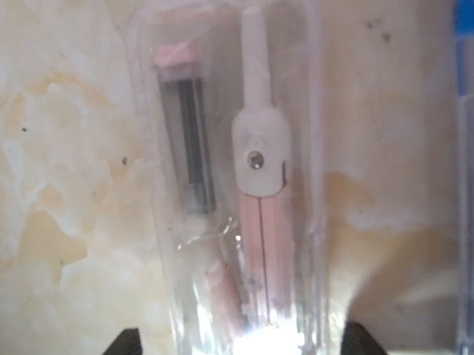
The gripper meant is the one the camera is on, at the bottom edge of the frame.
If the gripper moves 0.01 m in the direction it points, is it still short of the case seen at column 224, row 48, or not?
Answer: Yes
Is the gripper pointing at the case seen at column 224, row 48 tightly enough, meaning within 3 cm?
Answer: No
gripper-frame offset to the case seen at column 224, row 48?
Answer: 0.003 m left / 0.076 m up / 0.029 m forward
